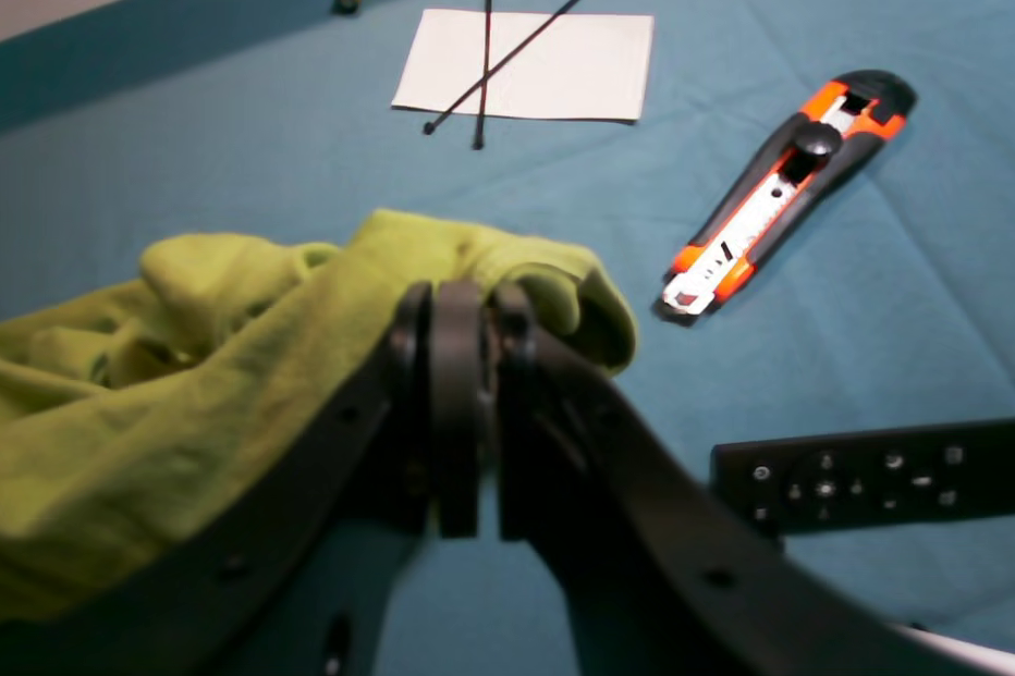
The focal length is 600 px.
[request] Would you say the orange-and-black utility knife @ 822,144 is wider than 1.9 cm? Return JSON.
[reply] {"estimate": true}
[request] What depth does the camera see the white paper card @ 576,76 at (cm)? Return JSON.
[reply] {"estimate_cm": 33.8}
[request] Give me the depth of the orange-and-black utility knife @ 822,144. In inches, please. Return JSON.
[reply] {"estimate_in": 10.9}
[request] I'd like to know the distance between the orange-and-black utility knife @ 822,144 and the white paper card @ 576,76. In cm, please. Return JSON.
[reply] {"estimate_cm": 13.5}
